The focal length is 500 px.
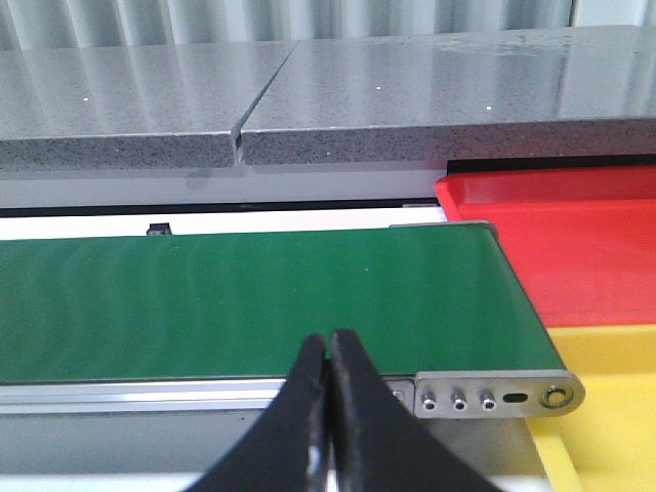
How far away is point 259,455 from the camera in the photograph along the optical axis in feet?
0.228

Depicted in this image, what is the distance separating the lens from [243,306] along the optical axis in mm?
303

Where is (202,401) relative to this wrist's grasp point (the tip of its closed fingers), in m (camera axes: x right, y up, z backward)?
(-0.065, -0.053, -0.140)

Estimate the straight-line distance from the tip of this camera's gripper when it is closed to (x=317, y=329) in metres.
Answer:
0.167

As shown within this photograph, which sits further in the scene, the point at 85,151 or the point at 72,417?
the point at 85,151

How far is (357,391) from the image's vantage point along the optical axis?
8.7 centimetres

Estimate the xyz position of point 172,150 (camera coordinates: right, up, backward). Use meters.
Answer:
(-0.158, 0.087, -0.525)

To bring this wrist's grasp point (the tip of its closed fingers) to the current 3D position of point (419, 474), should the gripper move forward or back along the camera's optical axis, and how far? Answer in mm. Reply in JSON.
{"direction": "back", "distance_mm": 53}

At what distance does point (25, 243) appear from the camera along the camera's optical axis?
384 mm

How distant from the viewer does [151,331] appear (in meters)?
0.288

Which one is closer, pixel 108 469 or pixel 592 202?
pixel 108 469

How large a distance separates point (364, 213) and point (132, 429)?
345 millimetres

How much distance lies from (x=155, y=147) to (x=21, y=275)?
0.216 meters

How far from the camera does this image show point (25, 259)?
1.194 feet

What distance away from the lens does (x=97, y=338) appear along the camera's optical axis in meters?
0.285

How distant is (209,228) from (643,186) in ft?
1.509

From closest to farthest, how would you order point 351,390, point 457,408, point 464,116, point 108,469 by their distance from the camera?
point 351,390, point 457,408, point 108,469, point 464,116

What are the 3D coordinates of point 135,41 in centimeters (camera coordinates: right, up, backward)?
(-40.0, 40.8, -107.7)

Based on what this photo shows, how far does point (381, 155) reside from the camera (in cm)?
52.3

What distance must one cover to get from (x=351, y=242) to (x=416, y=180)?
218 millimetres

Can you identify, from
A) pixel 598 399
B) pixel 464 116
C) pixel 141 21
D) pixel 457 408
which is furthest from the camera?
pixel 141 21

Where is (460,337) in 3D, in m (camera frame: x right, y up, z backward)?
(0.072, -0.055, -0.270)

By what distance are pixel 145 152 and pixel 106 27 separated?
707 millimetres

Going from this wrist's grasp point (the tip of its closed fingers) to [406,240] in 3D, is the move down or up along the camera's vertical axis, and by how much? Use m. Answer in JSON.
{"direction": "up", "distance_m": 0.028}

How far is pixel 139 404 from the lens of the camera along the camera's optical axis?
258mm

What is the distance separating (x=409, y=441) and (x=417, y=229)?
1.010ft

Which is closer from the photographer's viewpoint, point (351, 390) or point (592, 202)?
point (351, 390)
